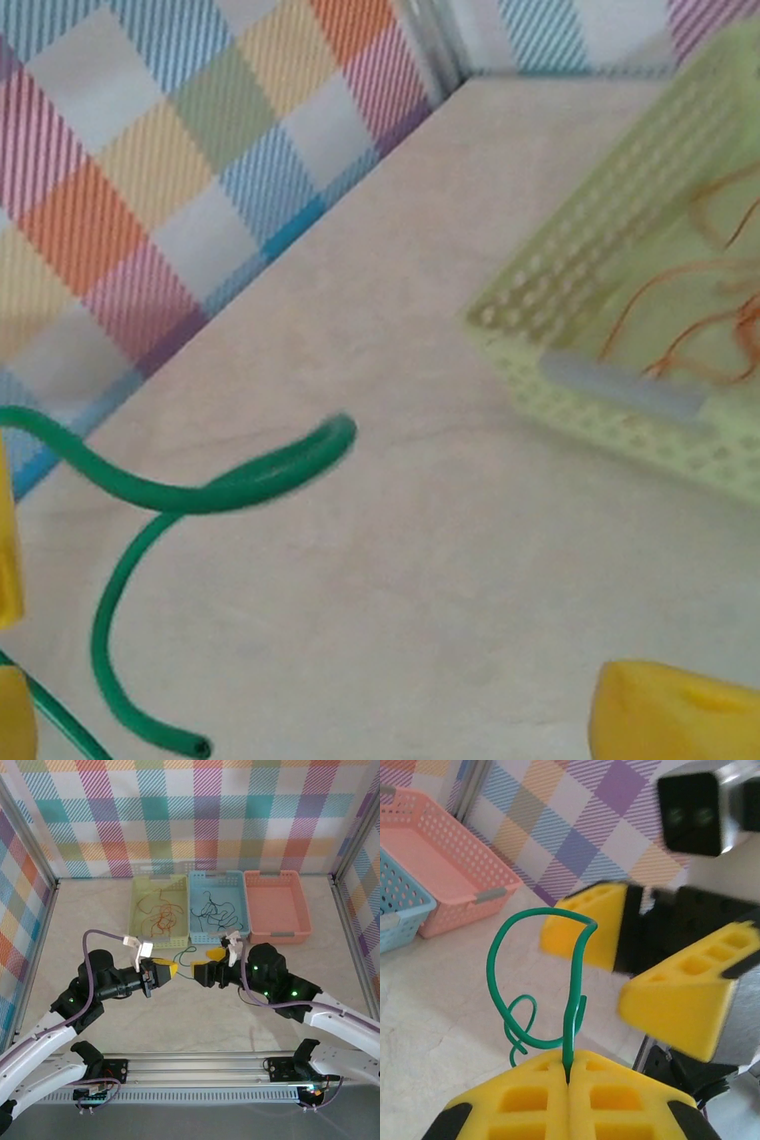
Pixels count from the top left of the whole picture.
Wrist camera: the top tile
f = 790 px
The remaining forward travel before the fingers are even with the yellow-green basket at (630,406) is 240 mm.
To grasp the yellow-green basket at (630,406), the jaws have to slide right.
